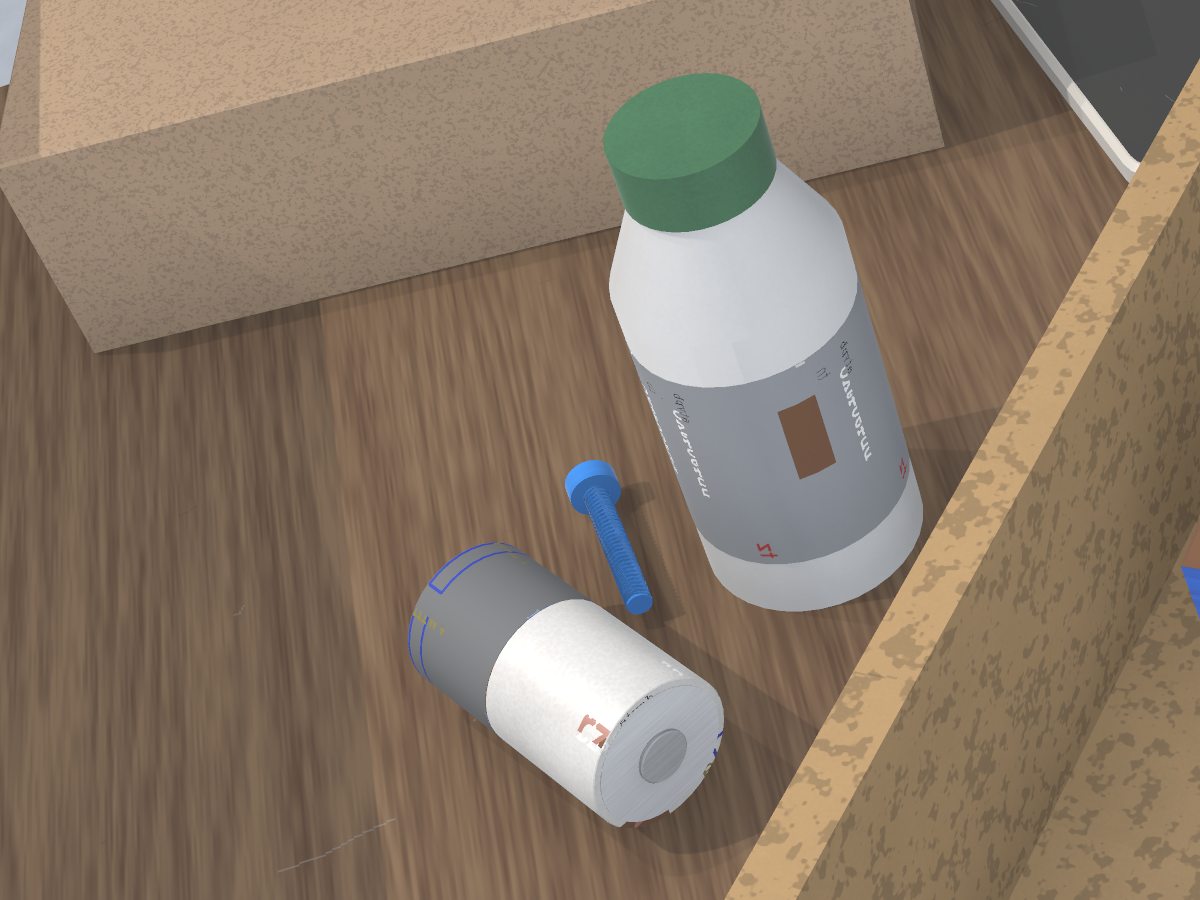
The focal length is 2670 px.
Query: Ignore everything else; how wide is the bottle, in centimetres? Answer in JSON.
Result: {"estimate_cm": 4.6}
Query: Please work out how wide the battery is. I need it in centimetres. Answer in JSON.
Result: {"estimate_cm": 3.2}
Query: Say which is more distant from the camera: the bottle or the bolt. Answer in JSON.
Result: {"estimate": "bolt"}
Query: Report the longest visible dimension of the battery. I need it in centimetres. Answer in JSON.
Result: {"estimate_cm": 6.8}
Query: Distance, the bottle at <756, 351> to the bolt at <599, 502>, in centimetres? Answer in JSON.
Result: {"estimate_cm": 8.8}
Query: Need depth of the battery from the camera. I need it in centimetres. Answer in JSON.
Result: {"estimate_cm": 51.3}
